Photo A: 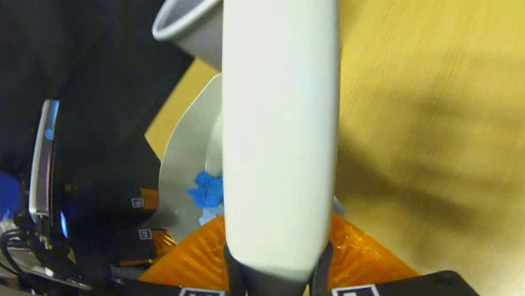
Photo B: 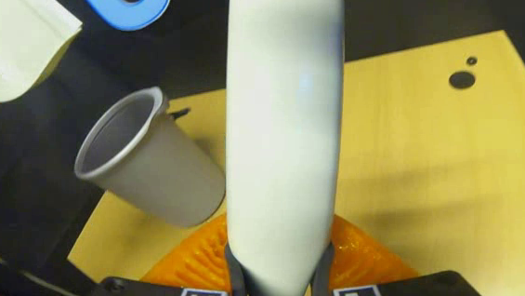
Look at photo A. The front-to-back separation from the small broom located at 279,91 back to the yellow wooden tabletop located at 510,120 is 8.2 centimetres.
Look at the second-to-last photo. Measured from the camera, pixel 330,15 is 8.4 centimetres away.
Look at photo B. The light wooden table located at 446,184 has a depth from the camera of 40.0 centimetres.
